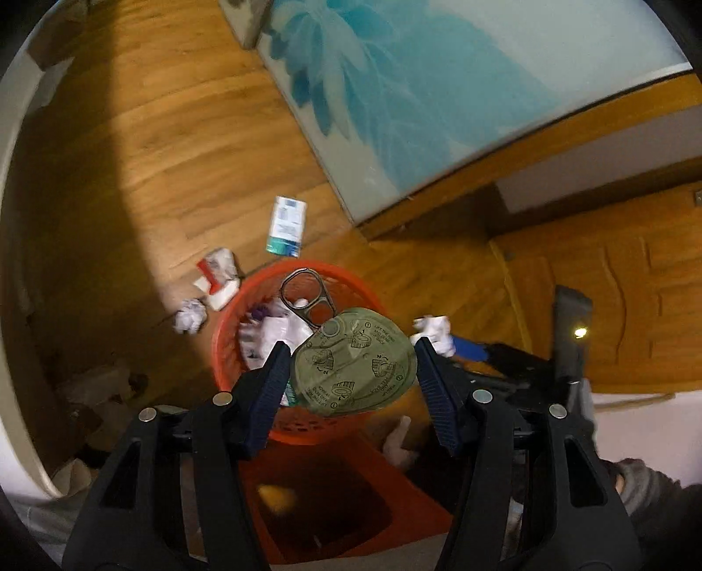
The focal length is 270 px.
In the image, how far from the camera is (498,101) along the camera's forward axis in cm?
26.5

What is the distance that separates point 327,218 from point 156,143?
0.583 metres

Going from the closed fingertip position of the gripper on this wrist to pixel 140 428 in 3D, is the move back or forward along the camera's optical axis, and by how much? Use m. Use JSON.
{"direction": "back", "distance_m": 0.076}

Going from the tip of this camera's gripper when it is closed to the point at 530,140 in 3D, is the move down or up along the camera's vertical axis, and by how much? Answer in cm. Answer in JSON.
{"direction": "up", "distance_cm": 23.1}

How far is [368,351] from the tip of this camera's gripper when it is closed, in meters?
0.021

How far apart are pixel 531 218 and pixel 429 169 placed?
89.2 cm

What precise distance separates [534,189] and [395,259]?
0.720m

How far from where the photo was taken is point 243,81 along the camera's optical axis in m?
0.673

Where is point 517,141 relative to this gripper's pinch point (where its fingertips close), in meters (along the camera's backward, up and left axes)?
(-0.159, 0.234, -0.235)

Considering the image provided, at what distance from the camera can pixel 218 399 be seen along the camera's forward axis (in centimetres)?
7.4

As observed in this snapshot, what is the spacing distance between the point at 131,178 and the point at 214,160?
256mm

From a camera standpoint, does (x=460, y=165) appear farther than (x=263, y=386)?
Yes

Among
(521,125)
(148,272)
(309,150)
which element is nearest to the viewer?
(521,125)

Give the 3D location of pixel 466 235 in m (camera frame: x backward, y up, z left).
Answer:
(-1.104, 0.206, -0.508)

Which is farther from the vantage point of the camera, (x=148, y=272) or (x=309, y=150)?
(x=309, y=150)

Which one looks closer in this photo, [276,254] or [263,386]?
[263,386]

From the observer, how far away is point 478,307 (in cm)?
111.2

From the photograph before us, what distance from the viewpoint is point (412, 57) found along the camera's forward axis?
1.043ft

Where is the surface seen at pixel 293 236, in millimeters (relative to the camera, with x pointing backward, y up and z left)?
(-724, 126, 158)

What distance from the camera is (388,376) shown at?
4.30 inches

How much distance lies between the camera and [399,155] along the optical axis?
470 millimetres

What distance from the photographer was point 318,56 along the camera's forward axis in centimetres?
47.0

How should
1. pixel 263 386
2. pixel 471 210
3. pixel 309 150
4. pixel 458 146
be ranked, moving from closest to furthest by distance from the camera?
pixel 263 386
pixel 458 146
pixel 309 150
pixel 471 210

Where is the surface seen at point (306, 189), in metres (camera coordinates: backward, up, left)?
(-0.754, 0.274, 0.129)

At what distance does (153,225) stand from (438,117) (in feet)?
2.251

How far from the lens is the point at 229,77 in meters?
0.651

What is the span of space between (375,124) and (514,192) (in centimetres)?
88.6
